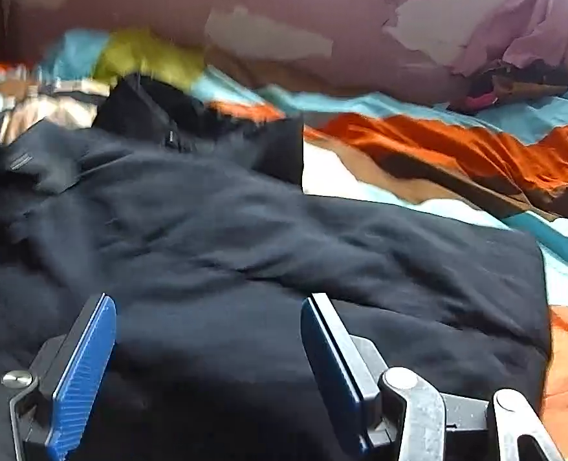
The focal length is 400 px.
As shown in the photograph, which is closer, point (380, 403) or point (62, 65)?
point (380, 403)

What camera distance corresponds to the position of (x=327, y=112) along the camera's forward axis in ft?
2.503

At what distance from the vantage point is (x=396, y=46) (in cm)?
98.9

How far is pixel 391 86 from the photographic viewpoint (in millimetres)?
1042

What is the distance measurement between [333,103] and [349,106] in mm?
45

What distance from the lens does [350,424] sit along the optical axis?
0.077m

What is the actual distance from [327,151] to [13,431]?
579 mm

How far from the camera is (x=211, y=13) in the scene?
104.2cm

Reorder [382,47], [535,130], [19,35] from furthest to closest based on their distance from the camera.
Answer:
1. [19,35]
2. [382,47]
3. [535,130]

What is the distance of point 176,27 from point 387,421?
49.13 inches

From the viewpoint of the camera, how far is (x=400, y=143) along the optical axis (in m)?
0.671

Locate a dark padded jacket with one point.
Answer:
(215, 255)

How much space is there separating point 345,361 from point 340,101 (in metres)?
0.801

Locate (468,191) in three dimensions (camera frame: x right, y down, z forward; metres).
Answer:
(0.286, -0.054, 0.564)

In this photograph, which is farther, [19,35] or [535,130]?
[19,35]

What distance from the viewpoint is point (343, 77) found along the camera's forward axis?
1.061 meters

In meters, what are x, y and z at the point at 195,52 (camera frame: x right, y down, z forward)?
(-0.229, -0.484, 0.981)

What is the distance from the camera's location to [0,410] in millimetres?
56
